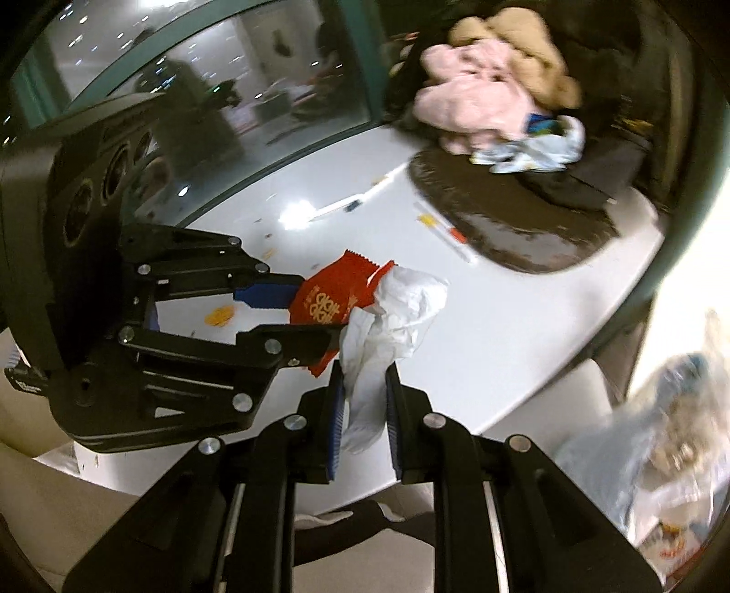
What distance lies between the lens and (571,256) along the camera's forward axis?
0.986 ft

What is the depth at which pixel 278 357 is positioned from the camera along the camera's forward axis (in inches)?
4.10

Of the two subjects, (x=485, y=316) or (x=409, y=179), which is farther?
(x=409, y=179)

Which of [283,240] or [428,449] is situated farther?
[283,240]

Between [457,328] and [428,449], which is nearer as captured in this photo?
[428,449]

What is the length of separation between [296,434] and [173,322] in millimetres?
539

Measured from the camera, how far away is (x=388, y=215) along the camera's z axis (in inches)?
18.62

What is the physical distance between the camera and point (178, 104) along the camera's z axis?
444 mm

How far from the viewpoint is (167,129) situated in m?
0.48

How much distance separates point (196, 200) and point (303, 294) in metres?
0.76

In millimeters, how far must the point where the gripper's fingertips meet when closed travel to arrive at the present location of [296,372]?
238

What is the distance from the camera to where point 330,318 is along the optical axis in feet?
0.43

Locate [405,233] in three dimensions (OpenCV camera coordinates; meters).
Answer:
(0.071, -0.111, 0.438)

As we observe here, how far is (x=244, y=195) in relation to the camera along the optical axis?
69.0cm

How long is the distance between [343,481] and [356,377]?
21.7cm

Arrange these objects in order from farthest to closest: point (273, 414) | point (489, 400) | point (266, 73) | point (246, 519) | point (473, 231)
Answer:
point (266, 73) > point (473, 231) > point (273, 414) > point (489, 400) > point (246, 519)

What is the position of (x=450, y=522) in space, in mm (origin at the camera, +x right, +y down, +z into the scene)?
(19, 46, 43)

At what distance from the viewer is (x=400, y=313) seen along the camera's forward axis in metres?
0.12

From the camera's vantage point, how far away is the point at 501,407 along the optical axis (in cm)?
25.6

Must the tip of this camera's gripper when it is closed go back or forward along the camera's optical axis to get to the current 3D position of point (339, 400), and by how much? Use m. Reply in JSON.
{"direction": "back", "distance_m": 0.034}

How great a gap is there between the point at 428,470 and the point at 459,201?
42.3 centimetres

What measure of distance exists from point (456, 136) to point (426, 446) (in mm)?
569

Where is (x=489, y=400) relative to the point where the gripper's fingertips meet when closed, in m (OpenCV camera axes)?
(0.137, 0.071, 0.134)

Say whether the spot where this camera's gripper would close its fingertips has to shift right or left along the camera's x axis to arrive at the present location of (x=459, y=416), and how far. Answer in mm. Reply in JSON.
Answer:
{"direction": "right", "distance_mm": 102}

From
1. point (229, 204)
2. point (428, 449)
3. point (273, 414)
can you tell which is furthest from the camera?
point (229, 204)

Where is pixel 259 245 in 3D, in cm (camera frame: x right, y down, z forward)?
(-20.5, -11.3, 52.4)

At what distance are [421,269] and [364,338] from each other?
0.29m
